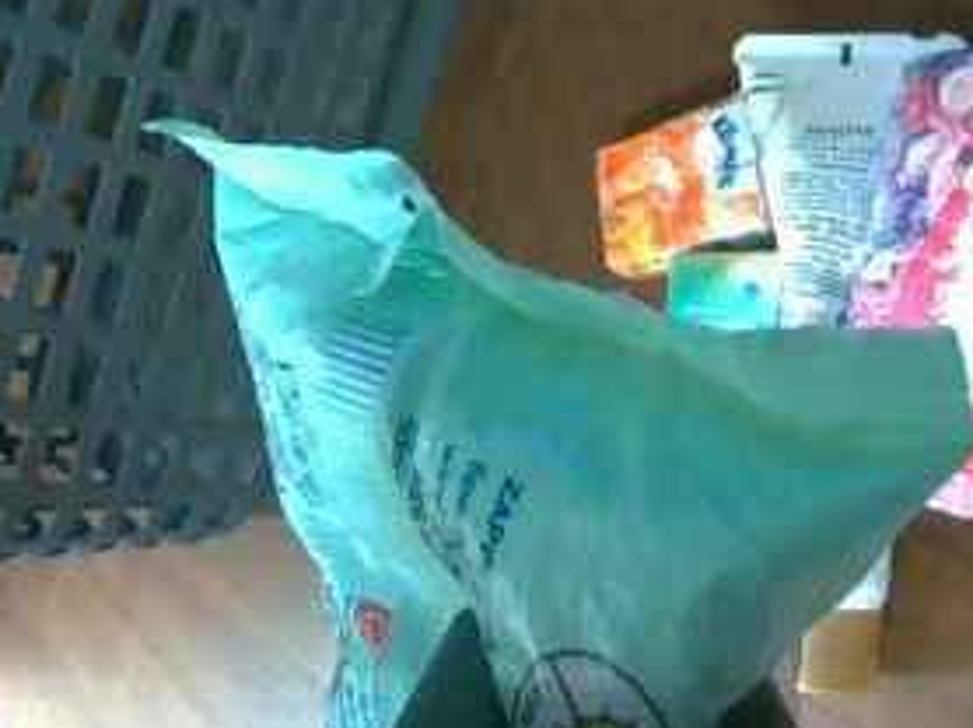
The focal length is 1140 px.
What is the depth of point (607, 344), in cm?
9.2
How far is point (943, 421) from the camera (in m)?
0.083
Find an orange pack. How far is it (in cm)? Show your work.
Pixel: (677, 173)
Edge pixels: (655, 128), (695, 247)
Size in the image = sqrt((695 - 655)^2 + (247 - 128)^2) = 126 px
Actual size ≈ 4.9 cm
Distance = focal length * actual size / size in the image = 1140 * 4.9 / 126 = 44.3 cm
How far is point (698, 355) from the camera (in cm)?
9.0
